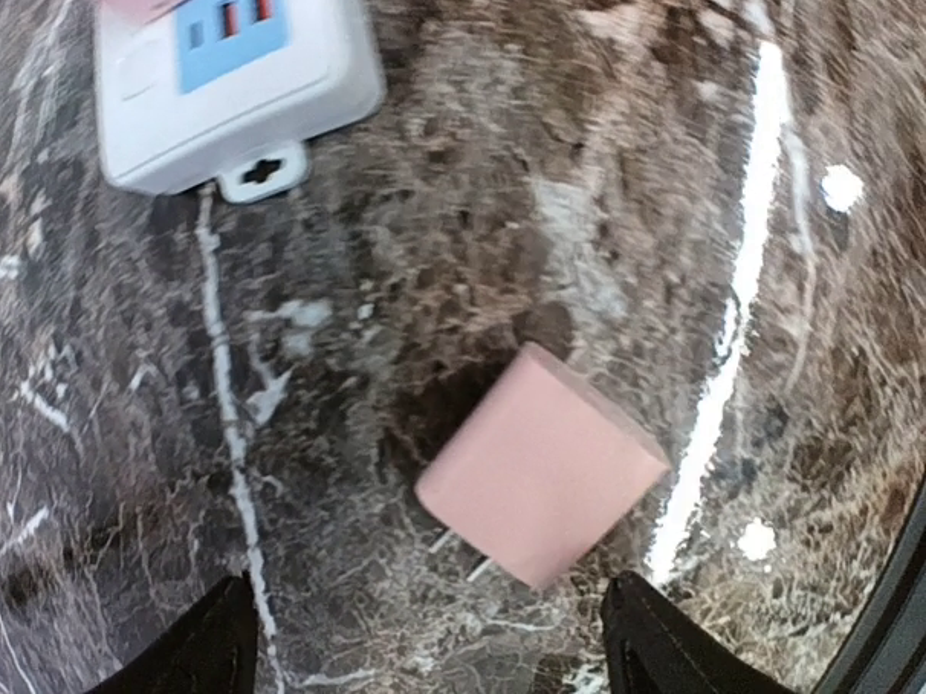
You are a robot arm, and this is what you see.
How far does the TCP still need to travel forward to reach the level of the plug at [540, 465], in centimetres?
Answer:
About 2.3 cm, forward only.
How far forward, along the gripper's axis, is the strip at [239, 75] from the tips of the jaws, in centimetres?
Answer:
6.2 cm from the fingertips.
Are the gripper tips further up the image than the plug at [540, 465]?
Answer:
No.
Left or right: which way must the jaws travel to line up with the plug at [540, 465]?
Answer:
Going by the photo, right.
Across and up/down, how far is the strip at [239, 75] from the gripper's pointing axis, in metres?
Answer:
You'd move 0.047 m left and 0.097 m up.
